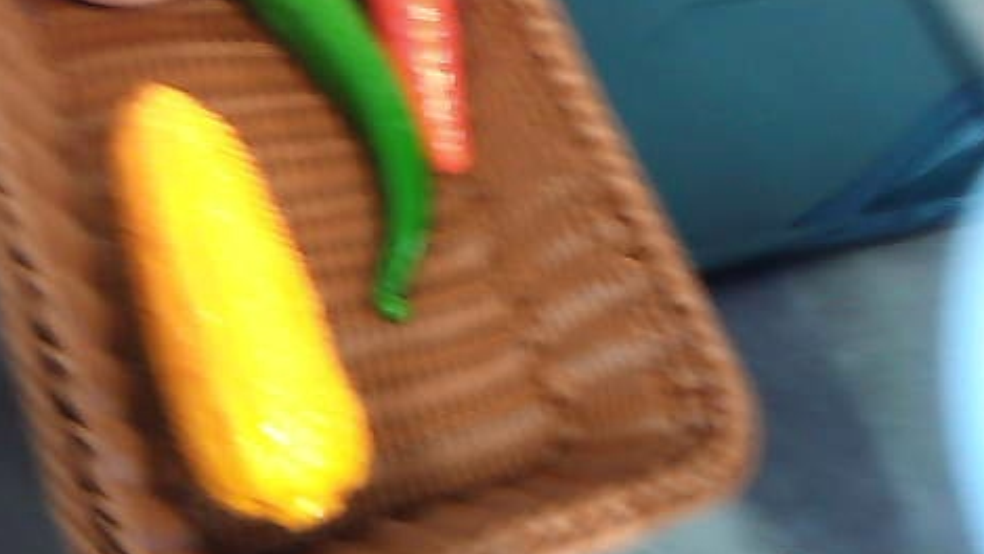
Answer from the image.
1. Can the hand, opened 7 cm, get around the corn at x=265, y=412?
yes
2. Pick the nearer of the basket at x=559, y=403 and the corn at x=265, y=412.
the corn
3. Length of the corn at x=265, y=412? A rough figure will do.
14 cm
